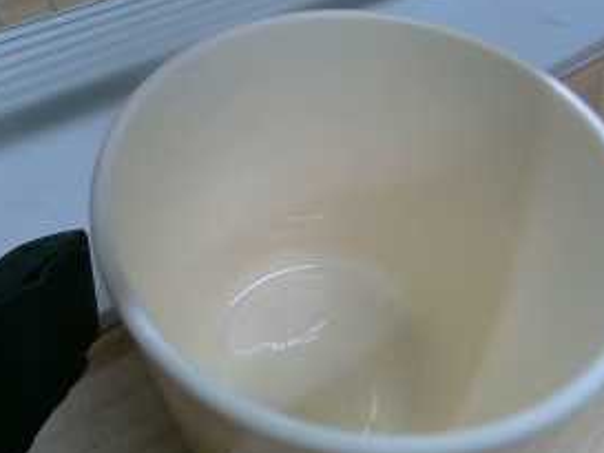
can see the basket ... No.
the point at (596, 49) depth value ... 9.2 in.
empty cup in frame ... Yes.
